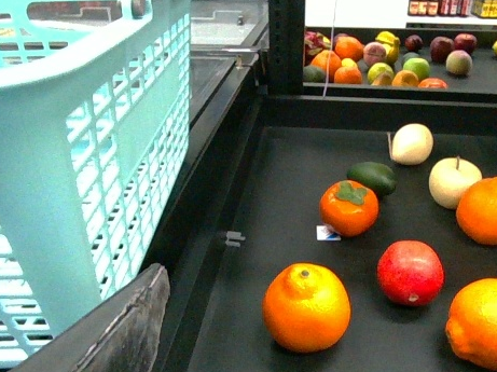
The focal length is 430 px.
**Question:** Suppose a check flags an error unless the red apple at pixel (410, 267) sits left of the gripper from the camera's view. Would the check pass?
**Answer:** No.

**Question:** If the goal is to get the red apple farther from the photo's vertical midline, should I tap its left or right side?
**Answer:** Left.

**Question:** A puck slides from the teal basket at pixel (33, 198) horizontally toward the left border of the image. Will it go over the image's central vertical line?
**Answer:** No.

